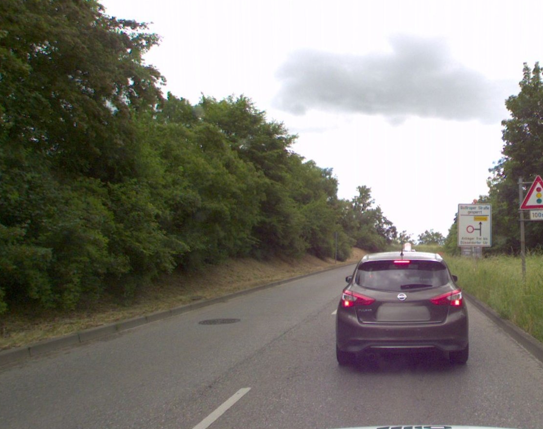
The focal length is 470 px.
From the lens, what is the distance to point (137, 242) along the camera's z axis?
12918 millimetres

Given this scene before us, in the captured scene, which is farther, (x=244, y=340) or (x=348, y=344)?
(x=244, y=340)

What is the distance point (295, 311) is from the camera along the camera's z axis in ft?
38.6

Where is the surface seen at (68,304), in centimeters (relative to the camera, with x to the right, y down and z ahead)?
(-386, 185, 1099)

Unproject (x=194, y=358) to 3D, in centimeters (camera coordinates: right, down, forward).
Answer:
(-100, 202, 710)

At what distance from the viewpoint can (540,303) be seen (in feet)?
22.9

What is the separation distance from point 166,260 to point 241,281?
7.90 metres

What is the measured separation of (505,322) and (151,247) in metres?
8.45

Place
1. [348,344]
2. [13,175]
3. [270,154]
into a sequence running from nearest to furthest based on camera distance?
[348,344] → [13,175] → [270,154]

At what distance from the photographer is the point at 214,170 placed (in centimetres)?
1656

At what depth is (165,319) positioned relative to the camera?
11.3 metres

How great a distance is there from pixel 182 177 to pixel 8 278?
6.47m

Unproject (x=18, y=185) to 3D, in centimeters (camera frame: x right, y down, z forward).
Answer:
(-447, -48, 1062)

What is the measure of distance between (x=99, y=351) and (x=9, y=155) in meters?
4.68

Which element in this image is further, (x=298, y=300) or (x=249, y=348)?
(x=298, y=300)

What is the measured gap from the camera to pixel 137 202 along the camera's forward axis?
12.9 meters

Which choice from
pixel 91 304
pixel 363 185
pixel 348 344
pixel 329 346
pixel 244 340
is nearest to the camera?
pixel 348 344

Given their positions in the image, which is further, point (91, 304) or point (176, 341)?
point (91, 304)

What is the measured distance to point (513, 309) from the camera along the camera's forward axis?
8017mm

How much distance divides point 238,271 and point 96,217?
477 inches

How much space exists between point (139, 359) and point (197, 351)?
30.6 inches

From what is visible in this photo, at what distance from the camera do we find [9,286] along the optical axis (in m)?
10.9

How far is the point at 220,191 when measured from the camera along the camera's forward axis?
16697 millimetres
